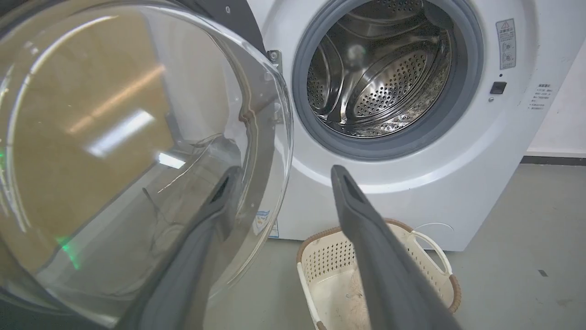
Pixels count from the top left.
Which is the closer of the two, pixel x=251, y=310 or pixel x=528, y=96? -> Pixel x=528, y=96
At what distance from the camera does the steel drum appear? -> 76.5 centimeters
